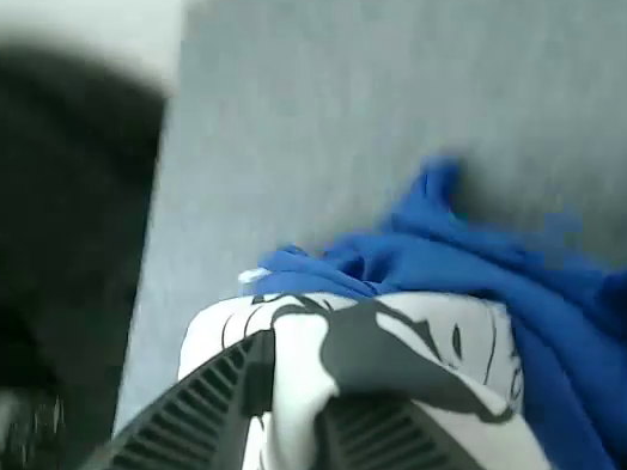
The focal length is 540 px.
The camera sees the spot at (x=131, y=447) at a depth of 0.090 m.
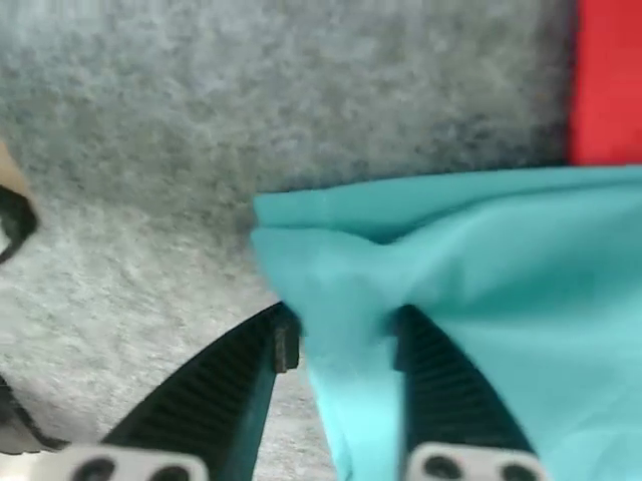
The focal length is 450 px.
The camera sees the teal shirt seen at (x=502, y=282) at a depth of 0.100 m.
